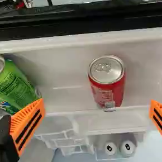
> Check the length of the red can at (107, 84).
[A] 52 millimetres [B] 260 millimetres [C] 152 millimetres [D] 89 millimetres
D
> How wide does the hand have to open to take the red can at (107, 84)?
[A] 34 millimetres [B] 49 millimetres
B
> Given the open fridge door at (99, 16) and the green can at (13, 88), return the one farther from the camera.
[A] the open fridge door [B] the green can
B
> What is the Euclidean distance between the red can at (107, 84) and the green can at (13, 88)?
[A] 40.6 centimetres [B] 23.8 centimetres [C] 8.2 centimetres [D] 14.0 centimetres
D
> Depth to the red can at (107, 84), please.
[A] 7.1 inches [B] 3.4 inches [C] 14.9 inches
A
